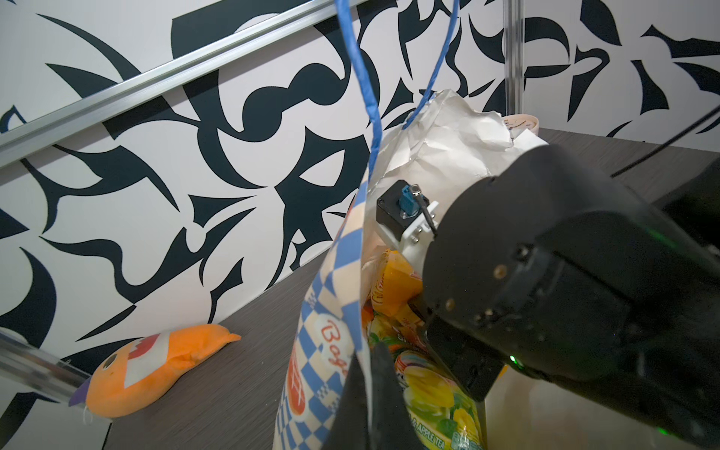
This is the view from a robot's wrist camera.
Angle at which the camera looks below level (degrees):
36°
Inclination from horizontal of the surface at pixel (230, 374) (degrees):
0°
